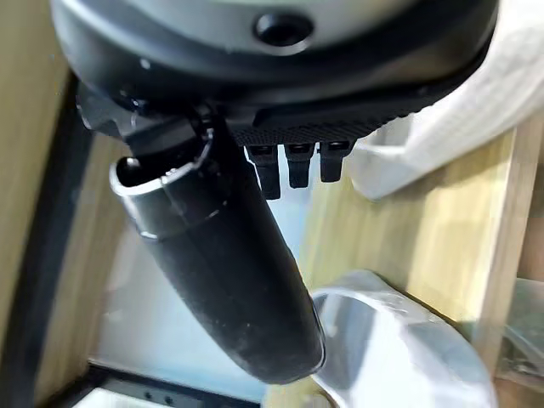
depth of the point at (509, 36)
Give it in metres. 0.119 m
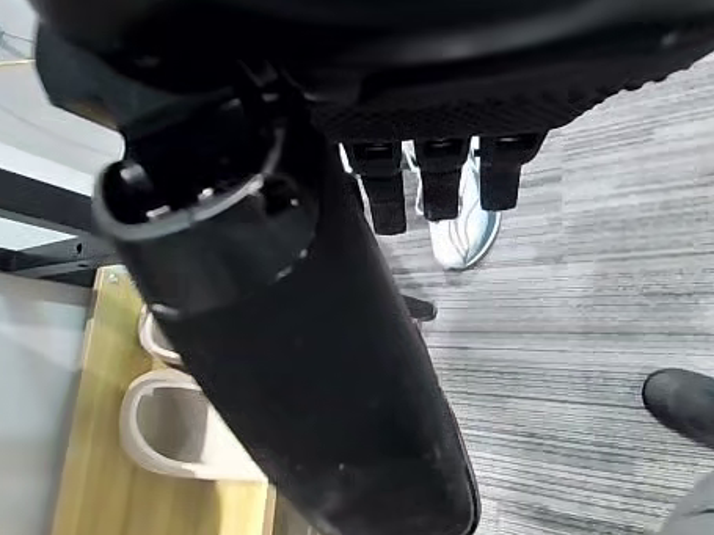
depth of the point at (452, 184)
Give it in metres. 0.131 m
